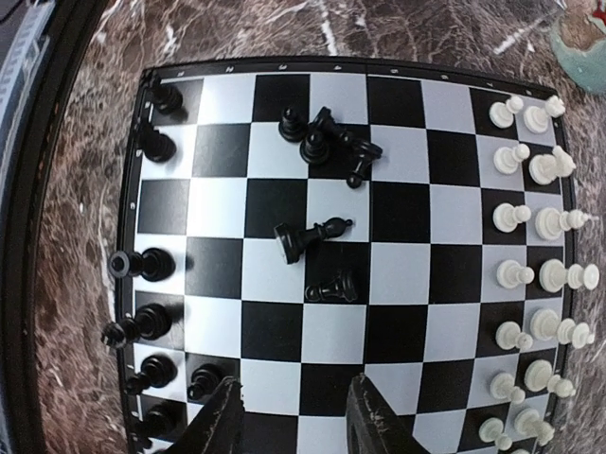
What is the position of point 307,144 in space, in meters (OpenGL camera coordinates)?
(0.006, 0.041, -0.155)

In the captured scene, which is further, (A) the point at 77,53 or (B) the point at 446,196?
(A) the point at 77,53

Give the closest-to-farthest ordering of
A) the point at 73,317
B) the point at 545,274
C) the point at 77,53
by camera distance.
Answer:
1. the point at 545,274
2. the point at 73,317
3. the point at 77,53

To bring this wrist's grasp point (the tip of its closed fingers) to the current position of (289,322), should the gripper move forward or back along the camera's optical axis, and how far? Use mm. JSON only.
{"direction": "forward", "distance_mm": 65}

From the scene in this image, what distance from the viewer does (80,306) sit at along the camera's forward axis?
185mm

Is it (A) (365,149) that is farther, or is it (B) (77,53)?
(B) (77,53)

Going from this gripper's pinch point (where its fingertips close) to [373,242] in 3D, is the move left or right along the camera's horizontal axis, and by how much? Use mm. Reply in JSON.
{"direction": "right", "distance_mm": 39}

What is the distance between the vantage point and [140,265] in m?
0.14

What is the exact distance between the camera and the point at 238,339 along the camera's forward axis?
16.0cm

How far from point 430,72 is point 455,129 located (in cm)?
3.8

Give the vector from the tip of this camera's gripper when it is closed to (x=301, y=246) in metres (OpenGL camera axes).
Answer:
(0.003, 0.043, -0.055)

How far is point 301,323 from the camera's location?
0.16 meters

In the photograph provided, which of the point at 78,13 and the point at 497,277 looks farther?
the point at 78,13

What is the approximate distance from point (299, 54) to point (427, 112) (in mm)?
89

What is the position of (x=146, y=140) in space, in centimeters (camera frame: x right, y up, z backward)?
(-7.6, 4.5, -15.1)

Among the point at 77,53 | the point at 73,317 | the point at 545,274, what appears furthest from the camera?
the point at 77,53

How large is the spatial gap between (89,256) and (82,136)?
88mm

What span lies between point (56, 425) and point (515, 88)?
1.368 ft

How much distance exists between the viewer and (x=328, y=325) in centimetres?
15.8

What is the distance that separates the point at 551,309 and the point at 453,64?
0.17 metres

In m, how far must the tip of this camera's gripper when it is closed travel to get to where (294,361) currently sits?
0.07

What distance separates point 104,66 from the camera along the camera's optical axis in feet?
0.66

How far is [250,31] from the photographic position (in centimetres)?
19.4

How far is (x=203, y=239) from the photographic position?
0.17 metres

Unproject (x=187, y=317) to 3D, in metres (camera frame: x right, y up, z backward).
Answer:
(-0.057, -0.048, -0.162)

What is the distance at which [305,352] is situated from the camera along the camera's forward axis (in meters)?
0.16

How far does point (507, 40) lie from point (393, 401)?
10.34 inches
